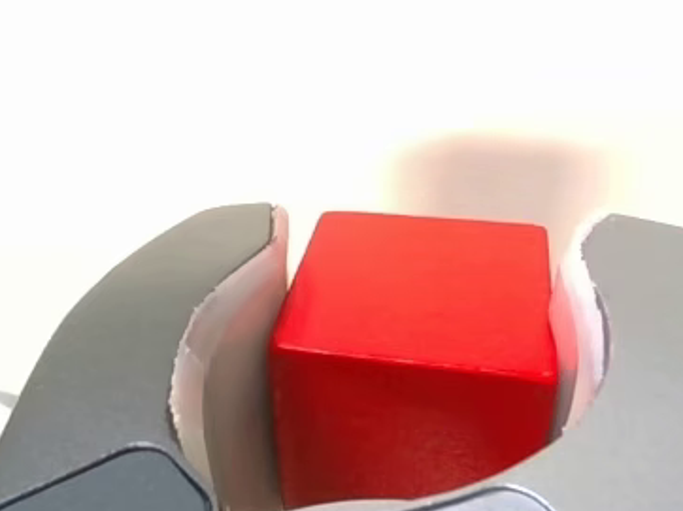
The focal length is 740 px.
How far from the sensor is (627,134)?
218mm

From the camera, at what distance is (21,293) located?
0.902ft

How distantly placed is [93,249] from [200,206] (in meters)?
0.047

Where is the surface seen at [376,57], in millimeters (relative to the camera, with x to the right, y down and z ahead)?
(10, -57, 216)

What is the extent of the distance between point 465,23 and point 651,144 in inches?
2.52

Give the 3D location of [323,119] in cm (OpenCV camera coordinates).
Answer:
(-0.6, -4.1, 22.7)

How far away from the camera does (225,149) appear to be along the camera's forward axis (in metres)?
0.236

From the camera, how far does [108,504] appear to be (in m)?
0.067

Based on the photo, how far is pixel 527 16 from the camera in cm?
20.6

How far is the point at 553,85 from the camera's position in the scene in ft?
0.702

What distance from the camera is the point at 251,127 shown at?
9.11 inches

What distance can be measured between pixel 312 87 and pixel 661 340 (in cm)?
16.3

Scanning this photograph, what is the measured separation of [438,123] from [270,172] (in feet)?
0.181

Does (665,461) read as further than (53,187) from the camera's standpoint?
No

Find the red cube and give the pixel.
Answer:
[417, 355]

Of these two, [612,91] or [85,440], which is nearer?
[85,440]

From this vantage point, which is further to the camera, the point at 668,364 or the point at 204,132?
the point at 204,132

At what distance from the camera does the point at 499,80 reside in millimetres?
215
